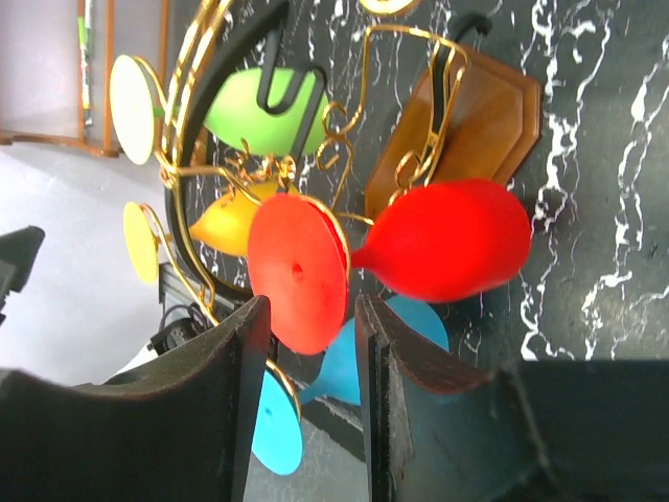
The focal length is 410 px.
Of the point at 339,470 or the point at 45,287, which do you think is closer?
the point at 339,470

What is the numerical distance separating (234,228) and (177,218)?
0.513 feet

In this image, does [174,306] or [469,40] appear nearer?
[469,40]

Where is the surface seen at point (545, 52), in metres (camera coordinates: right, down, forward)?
(0.182, -0.175, 0.353)

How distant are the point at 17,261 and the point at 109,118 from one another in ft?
1.037

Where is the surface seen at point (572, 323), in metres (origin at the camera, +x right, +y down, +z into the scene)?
(0.212, 0.061, 0.365)

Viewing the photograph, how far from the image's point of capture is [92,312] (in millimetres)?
841

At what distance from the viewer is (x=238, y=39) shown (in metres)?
0.209

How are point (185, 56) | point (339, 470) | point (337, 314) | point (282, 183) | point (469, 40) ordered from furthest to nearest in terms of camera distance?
point (339, 470), point (469, 40), point (282, 183), point (185, 56), point (337, 314)

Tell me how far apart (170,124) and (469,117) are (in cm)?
28.2

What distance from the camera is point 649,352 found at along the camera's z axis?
0.329 metres

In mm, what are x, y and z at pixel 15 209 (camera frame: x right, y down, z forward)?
(-550, -78, 698)

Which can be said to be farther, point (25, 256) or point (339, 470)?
point (339, 470)

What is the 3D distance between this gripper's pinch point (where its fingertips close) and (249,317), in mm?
32

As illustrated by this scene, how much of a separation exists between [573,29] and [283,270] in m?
0.324

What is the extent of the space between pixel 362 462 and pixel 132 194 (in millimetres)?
663

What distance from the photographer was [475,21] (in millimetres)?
337

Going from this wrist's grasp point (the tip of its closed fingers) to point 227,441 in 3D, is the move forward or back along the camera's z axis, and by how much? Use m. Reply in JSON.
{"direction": "back", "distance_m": 0.054}

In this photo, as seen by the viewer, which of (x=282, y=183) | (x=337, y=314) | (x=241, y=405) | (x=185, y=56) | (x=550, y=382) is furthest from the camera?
(x=282, y=183)

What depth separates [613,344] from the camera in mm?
345

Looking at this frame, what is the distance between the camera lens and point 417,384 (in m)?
0.070

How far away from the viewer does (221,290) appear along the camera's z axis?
31.5cm

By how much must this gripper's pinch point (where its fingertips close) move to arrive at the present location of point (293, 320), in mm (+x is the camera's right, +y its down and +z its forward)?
(-12, 15, 48)

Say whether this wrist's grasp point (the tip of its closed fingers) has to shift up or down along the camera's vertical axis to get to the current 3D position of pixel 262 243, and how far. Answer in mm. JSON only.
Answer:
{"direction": "up", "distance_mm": 23}

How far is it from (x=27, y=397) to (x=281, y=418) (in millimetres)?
237

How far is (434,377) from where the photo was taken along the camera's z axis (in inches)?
2.91

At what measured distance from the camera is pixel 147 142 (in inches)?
11.56
